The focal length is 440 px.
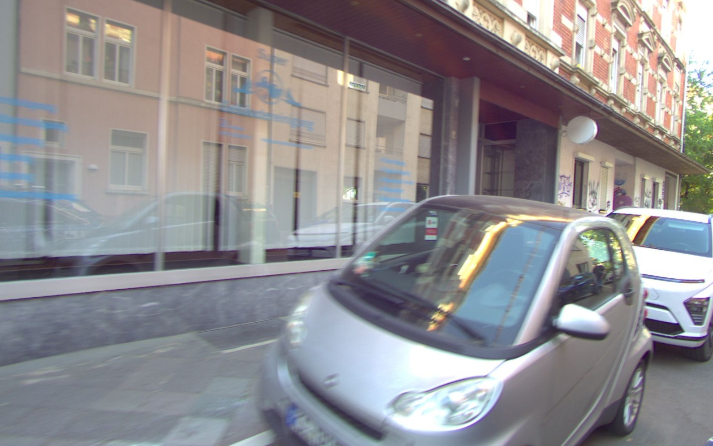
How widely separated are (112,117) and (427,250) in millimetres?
3241

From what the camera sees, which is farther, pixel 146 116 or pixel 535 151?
pixel 535 151

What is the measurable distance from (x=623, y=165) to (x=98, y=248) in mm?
16744

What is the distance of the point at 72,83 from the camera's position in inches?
159

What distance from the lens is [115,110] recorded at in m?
4.31

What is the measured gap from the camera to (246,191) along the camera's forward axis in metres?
5.14

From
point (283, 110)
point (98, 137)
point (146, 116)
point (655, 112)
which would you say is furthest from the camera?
point (655, 112)

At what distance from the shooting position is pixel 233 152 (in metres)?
5.19

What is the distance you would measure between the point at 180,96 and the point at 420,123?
4.10 metres

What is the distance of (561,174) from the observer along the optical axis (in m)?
10.7

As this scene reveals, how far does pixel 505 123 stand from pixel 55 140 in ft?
30.0

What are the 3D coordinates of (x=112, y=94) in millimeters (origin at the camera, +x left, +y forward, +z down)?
(2312, 4275, -1176)

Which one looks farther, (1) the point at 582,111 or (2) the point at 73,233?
(1) the point at 582,111

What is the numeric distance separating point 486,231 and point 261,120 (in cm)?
324

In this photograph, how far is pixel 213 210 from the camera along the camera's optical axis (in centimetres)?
506

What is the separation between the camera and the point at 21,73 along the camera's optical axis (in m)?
3.80

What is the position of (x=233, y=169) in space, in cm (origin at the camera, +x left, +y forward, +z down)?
(142, 521, -60)

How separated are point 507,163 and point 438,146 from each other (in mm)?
5501

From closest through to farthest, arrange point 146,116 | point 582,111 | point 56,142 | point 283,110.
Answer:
point 56,142
point 146,116
point 283,110
point 582,111

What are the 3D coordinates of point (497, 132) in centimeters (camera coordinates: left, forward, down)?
(-338, 1056, -210)

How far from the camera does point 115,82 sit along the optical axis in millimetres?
4334

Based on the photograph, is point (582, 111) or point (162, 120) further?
point (582, 111)

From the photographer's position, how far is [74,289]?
371 cm
